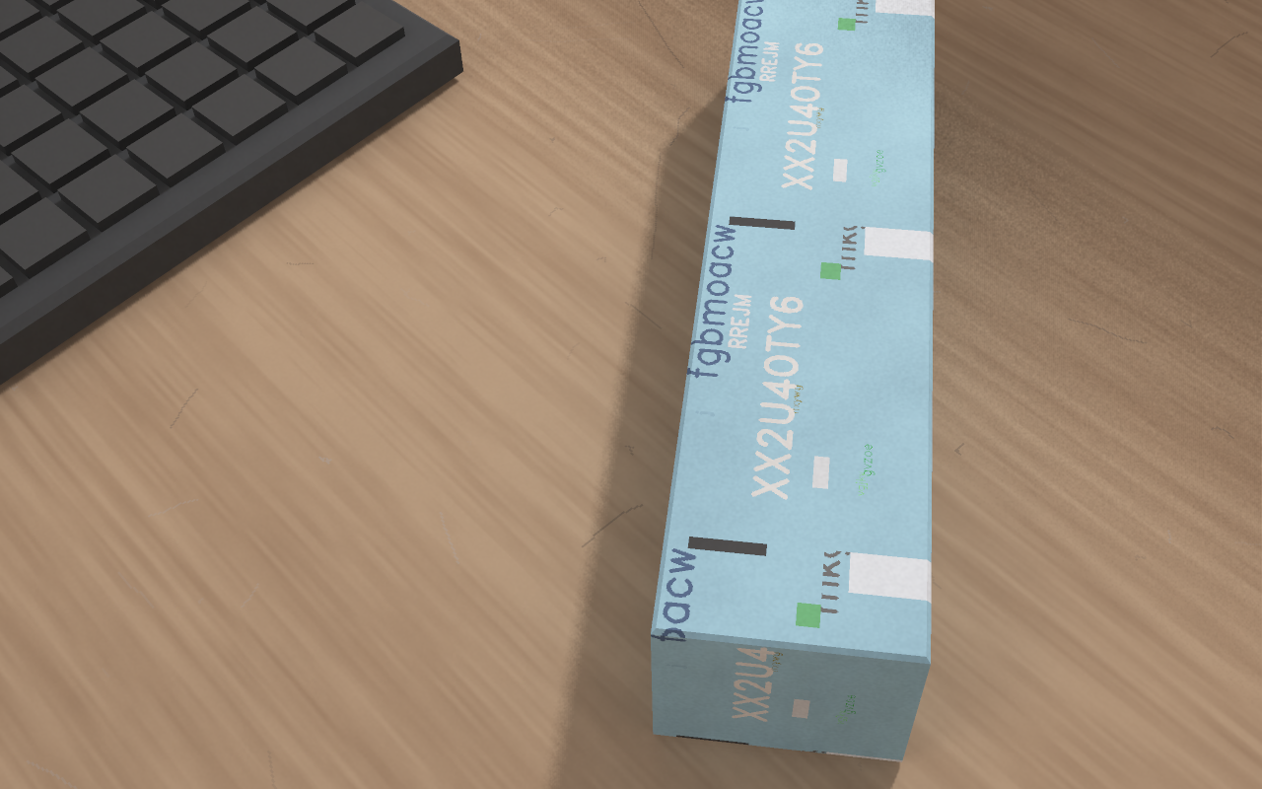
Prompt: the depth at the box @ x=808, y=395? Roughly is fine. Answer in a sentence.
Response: The depth is 10 inches.

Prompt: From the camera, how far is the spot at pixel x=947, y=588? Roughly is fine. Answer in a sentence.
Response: The depth is 11 inches.

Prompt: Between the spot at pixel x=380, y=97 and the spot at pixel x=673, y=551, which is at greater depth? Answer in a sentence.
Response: The spot at pixel x=380, y=97 is further away.

